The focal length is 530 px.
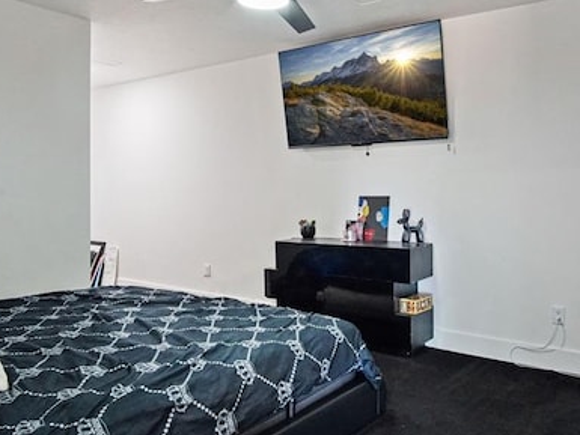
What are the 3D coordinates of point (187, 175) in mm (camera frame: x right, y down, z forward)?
(-1099, -462, 5773)

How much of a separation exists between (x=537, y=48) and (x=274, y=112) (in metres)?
2.40

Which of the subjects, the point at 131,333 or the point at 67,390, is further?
the point at 131,333

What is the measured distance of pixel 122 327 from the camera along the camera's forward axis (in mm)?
2675

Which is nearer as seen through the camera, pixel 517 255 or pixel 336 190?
pixel 517 255

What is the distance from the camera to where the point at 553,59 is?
11.5 ft

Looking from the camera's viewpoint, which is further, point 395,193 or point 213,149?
point 213,149

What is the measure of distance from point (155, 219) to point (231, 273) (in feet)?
4.01

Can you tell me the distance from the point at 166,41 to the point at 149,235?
7.91 feet

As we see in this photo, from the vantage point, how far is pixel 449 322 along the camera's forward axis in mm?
4101

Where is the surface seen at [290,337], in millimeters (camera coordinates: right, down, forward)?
(4, 552, 2476)

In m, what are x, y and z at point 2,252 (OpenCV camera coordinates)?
(-1.97, 0.23, 3.75)

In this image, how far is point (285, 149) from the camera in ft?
16.5

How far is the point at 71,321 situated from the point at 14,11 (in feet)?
7.61

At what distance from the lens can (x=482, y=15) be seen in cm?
378

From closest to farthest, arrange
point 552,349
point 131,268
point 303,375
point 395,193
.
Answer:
1. point 303,375
2. point 552,349
3. point 395,193
4. point 131,268

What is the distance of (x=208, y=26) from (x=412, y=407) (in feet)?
10.2

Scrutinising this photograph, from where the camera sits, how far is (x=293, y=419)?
92.4 inches

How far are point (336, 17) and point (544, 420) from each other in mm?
2993

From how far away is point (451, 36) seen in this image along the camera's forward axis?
395 centimetres

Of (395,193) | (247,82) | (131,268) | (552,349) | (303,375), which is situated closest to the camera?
(303,375)

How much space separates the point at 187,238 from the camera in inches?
230

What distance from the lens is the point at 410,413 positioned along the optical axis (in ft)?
9.67
